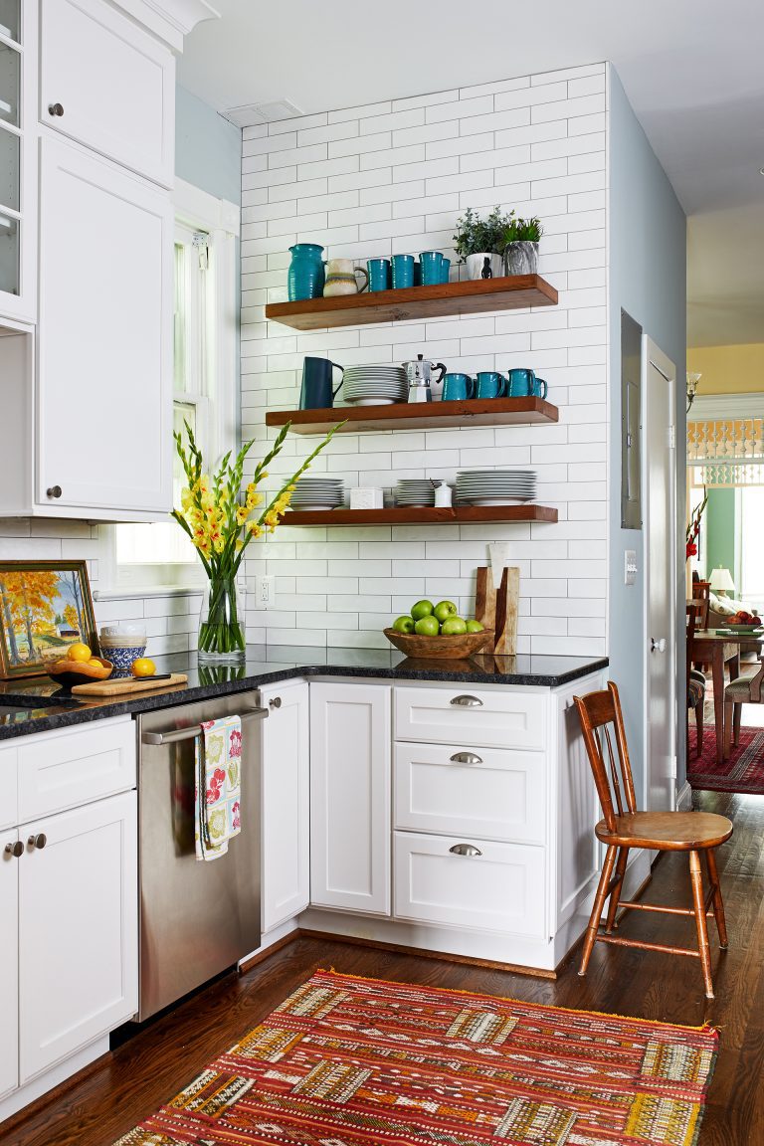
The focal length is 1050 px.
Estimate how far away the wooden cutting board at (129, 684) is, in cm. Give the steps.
Endpoints: (71, 692), (187, 678)
Real size ≈ 29.9 cm
Size in the image = √((187 - 71)² + (692 - 678)²) = 117 px
Distance from the camera = focal length · real size / size in the image = 1050 · 29.9 / 117 = 268.3 cm
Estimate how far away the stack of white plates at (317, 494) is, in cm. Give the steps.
Endpoints: (291, 495), (345, 495)
Real size ≈ 20.1 cm
Size in the image = 345 - 291 = 54 px
Distance from the camera = focal length · real size / size in the image = 1050 · 20.1 / 54 = 390.8 cm
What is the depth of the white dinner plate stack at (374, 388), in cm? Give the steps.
Endpoints: (341, 386), (407, 384)
Real size ≈ 23.8 cm
Size in the image = √((407 - 341)² + (386 - 384)²) = 66 px
Distance from the camera = focal length · real size / size in the image = 1050 · 23.8 / 66 = 378.6 cm
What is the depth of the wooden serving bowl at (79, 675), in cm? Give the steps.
Endpoints: (52, 680), (109, 664)
Real size ≈ 15.5 cm
Size in the image = √((109 - 52)² + (680 - 664)²) = 59 px
Distance from the camera = focal length · real size / size in the image = 1050 · 15.5 / 59 = 275.8 cm
